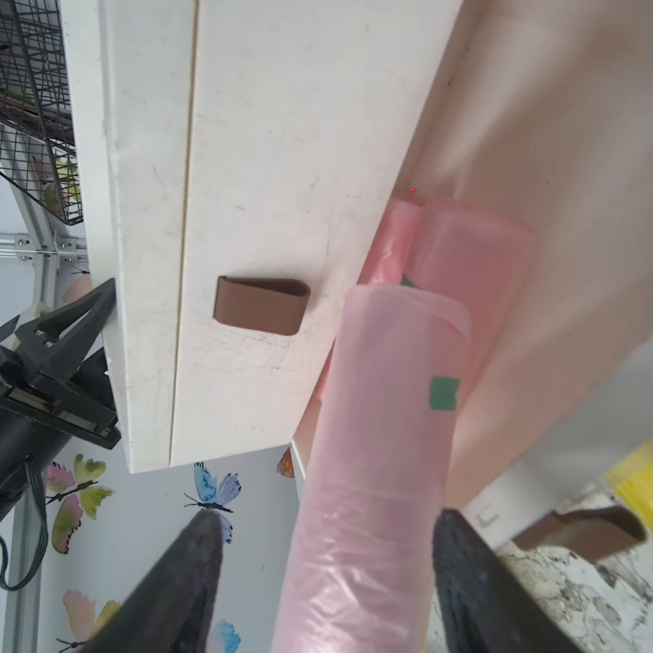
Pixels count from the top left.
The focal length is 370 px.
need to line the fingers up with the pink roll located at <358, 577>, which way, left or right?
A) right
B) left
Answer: A
